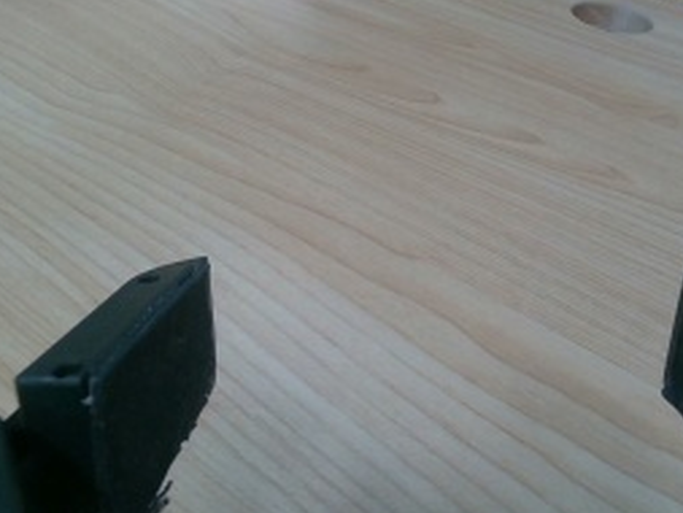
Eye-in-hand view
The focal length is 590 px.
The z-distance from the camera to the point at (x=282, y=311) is 17.0 centimetres.
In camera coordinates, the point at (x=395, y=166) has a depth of 22.5 centimetres.
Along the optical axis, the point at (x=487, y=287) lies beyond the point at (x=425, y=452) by 4.0 centimetres.
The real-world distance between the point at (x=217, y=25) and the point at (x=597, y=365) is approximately 25.2 centimetres.
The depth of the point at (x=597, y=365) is 15.9 centimetres.
